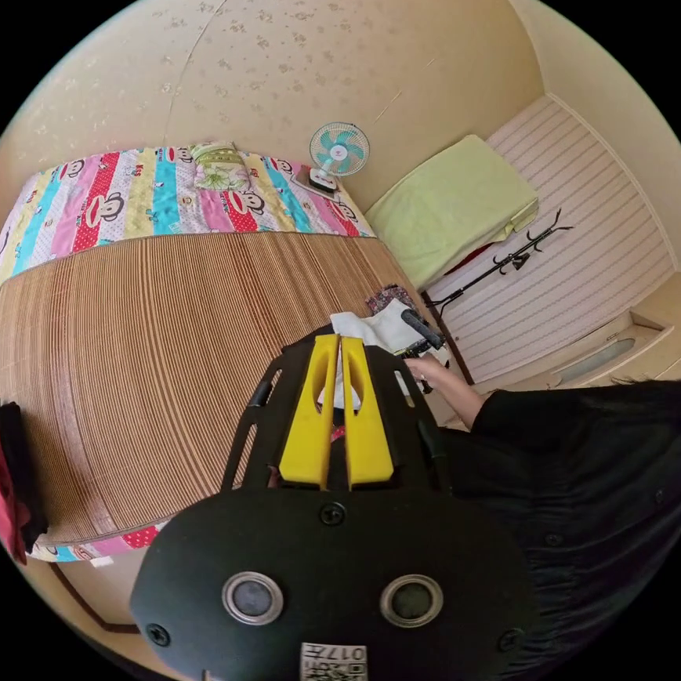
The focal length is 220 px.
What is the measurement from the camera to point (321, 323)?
755mm

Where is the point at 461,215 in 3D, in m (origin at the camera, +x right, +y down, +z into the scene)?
(1.011, -1.047, 1.524)

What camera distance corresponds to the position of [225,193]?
76.8 cm

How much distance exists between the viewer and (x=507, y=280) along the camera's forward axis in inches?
66.01

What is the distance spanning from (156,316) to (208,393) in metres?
0.252

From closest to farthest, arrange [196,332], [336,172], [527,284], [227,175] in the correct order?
[196,332] < [227,175] < [336,172] < [527,284]

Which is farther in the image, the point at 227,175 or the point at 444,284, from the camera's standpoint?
the point at 444,284

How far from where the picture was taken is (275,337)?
640mm

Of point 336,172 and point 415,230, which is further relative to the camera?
point 415,230

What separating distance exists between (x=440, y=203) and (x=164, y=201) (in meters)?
1.926

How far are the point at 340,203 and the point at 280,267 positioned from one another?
777mm

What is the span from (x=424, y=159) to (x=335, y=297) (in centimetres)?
170.6

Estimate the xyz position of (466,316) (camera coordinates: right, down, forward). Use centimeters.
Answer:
(127.5, -24.0, 201.9)

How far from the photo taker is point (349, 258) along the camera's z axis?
1.019 m

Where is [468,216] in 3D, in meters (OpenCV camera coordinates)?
(1.062, -1.034, 1.496)

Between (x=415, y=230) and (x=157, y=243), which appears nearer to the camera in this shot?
(x=157, y=243)

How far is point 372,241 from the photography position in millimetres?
1202

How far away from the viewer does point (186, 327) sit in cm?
50.1

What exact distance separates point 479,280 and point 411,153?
4.263 ft

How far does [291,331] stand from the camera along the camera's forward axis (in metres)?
0.680

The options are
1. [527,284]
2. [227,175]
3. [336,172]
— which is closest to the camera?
[227,175]

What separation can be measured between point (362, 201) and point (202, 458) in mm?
2044

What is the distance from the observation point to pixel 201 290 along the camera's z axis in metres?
0.565
